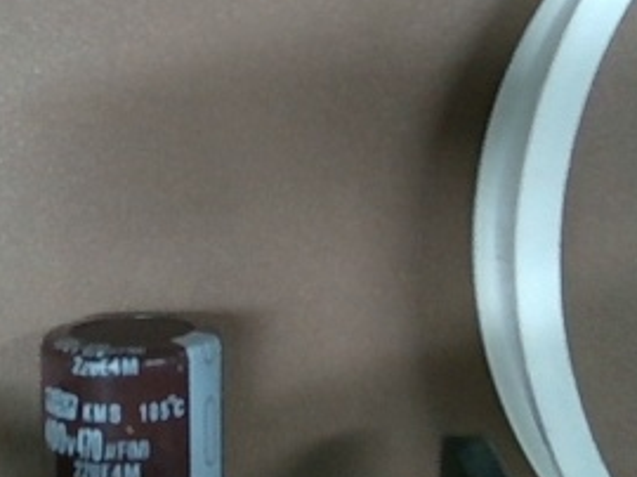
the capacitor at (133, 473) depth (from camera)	142 millimetres.
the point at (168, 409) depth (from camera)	142 millimetres.
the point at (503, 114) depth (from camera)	157 millimetres.
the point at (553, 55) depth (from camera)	144 millimetres.
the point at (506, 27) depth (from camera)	167 millimetres.
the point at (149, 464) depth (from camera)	142 millimetres.
